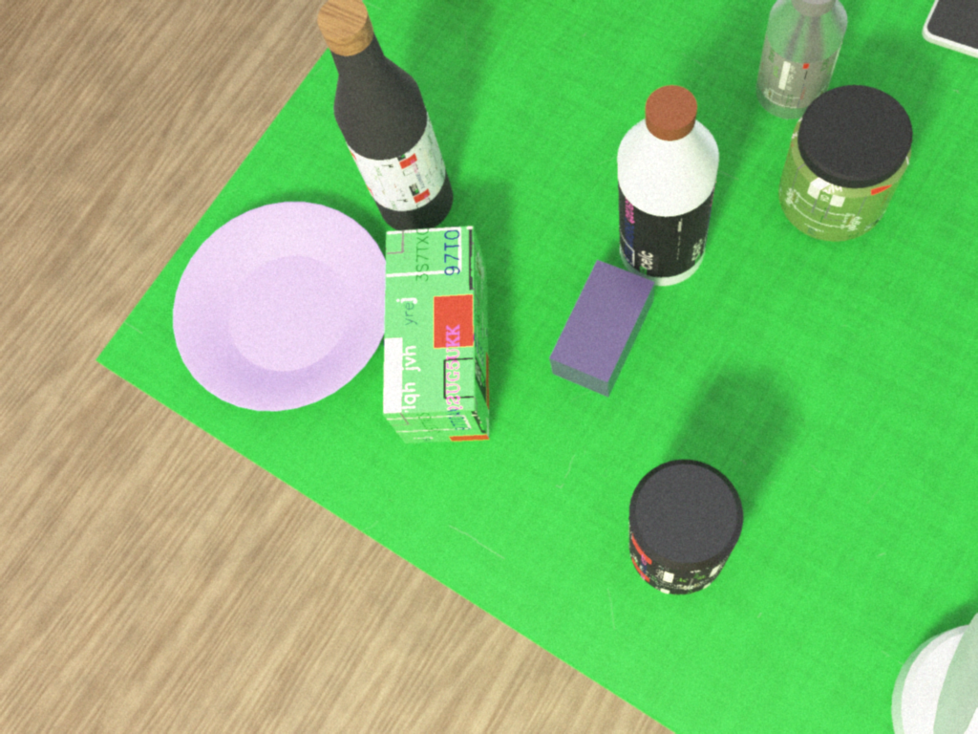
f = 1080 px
1. Find the distance between the surface at (450,159) and the camera. Reply in plain English.
The surface at (450,159) sits 0.859 m from the camera.
2. Ranking the bottle at pixel (666,188) and the plate at pixel (281,306) by distance from the camera, which comes out farther? Reply in plain English.
Of the bottle at pixel (666,188) and the plate at pixel (281,306), the one farther from the camera is the plate.
3. What's the z-distance of the surface at (457,204) from the camera? Reply in plain English.
The picture puts the surface at (457,204) at a depth of 0.846 m.
